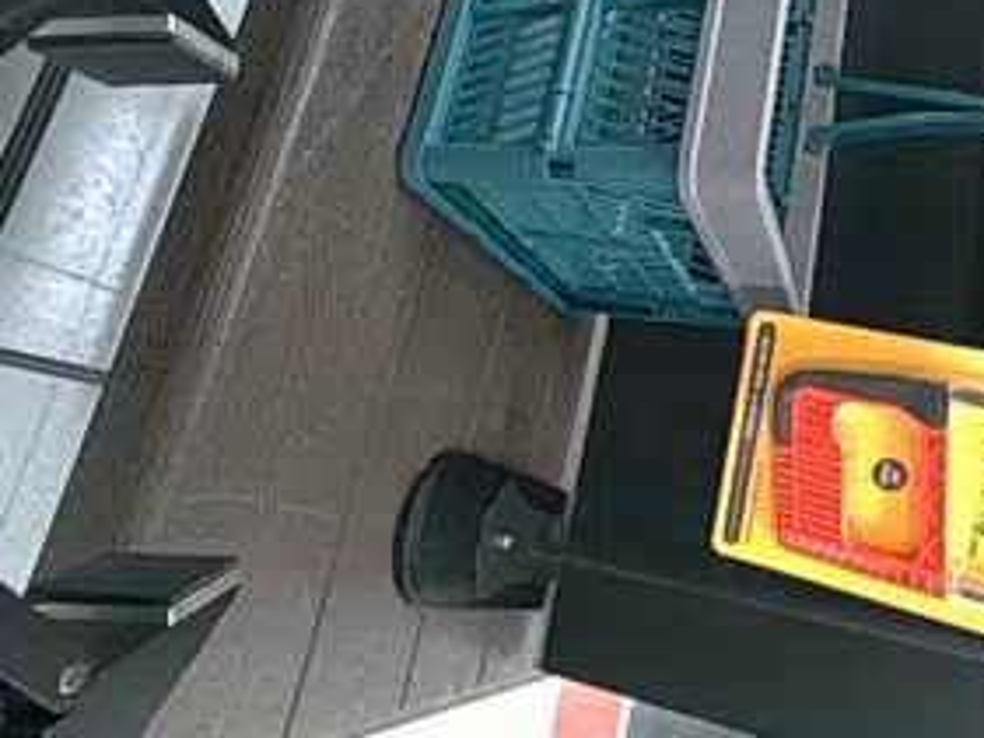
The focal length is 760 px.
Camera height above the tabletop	8.0 inches
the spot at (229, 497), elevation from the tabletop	0.0 inches
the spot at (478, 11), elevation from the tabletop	0.7 inches
